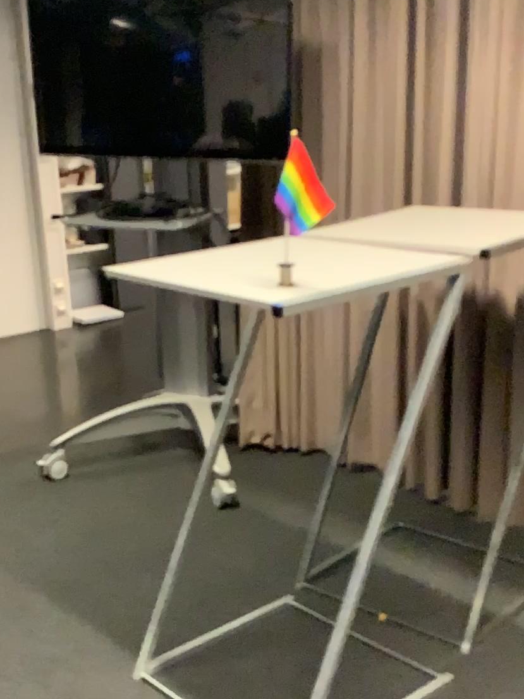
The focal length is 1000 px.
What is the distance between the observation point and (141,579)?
10.4 ft

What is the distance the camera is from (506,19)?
3125mm

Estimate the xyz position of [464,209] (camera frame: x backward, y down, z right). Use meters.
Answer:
(-3.26, -0.44, 0.64)

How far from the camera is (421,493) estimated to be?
3.63 meters

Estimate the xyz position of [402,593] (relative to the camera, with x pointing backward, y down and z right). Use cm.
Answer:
(-300, 73, 42)

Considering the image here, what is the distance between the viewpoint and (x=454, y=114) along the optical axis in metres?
3.33

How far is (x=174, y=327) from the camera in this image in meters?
4.19

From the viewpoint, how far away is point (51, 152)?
3.86 meters

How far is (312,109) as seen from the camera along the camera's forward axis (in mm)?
3797

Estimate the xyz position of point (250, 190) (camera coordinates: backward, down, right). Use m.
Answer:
(-4.06, -0.63, -0.05)

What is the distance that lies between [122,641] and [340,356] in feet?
5.21

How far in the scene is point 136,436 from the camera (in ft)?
14.3

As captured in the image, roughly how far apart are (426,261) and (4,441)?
2.63 m

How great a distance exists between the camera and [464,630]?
2786mm

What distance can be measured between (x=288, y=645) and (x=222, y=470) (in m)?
0.57

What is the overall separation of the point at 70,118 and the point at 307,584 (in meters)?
1.99
